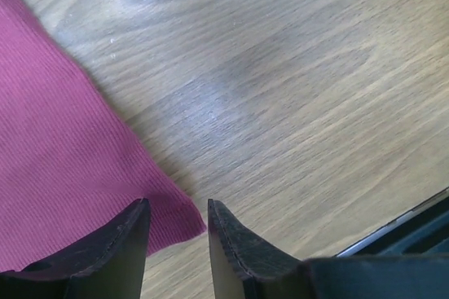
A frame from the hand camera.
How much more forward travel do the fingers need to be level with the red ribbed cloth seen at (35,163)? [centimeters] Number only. 1.3
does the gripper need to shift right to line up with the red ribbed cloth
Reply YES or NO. NO
